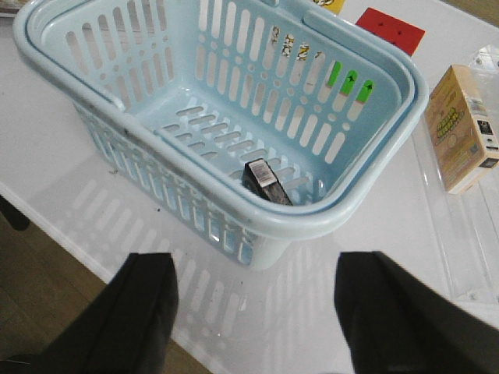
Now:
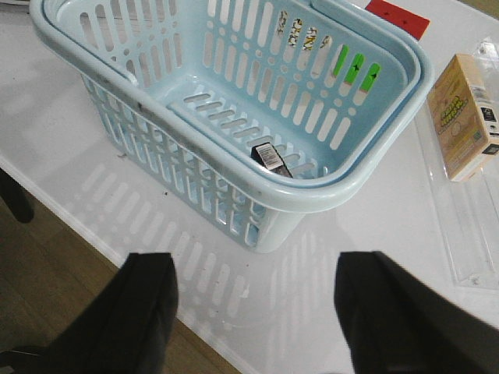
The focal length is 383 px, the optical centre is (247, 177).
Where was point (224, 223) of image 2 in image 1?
[218, 240]
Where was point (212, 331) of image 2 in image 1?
[206, 350]
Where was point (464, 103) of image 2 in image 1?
[460, 115]
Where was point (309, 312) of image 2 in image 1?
[304, 332]
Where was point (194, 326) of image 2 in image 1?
[187, 345]
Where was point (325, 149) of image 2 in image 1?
[320, 163]
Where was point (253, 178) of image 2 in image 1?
[242, 205]
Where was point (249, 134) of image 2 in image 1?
[243, 147]
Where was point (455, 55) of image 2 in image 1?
[451, 66]
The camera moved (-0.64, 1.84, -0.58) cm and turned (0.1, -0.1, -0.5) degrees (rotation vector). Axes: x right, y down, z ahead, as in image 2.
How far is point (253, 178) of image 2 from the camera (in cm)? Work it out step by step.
In image 1: (242, 205)
Lens distortion: small
With the camera's turn undone = (242, 205) rotated by (-0.1, 0.1, 0.5) degrees = (242, 206)
Shift in y = 206 − 178 = 28 px
Pixels from centre = 206 − 177 = 29 px
Depth = (focal length × move down − pixels from centre × move ahead) ÷ shift = (383 × 1.84 − 29 × (-0.58)) ÷ 28 = (704.72 − (-16.82)) ÷ 28 = 721.54 ÷ 28 = 25.8 cm
